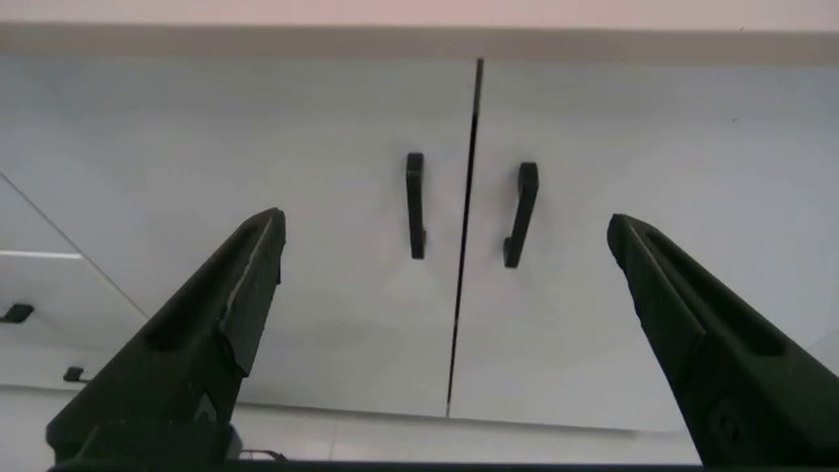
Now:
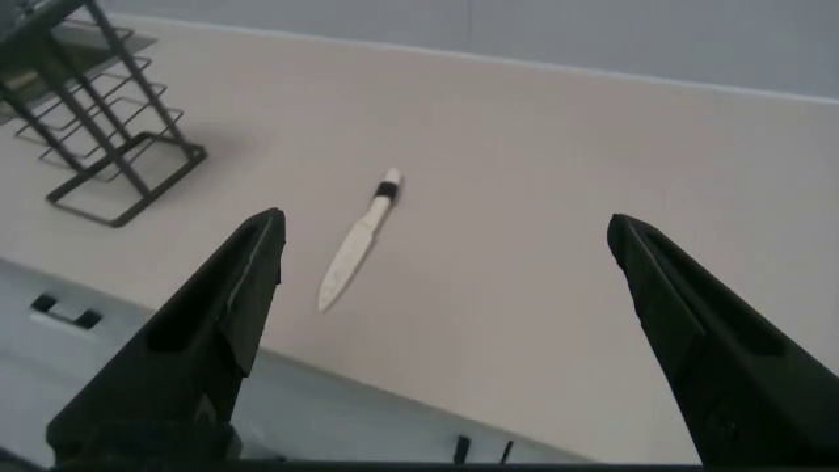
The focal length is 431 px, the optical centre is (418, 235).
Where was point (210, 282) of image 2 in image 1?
on the gripper
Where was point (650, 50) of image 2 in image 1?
out of view
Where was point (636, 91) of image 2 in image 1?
out of view
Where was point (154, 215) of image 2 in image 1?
out of view
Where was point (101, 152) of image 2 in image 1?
out of view
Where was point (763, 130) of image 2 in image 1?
out of view
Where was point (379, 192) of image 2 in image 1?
out of view
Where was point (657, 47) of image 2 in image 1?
out of view
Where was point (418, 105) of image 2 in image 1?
out of view
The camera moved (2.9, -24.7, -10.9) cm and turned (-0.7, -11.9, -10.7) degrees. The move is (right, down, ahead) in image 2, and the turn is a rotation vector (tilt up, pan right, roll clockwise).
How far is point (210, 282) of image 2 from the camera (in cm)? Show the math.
Match in image 1: it moves with the camera, so can't triangulate
Estimated depth ~ 9.1 cm
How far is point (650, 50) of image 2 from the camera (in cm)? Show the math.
Match in image 1: out of view, so can't triangulate
Estimated depth ~ 62.4 cm
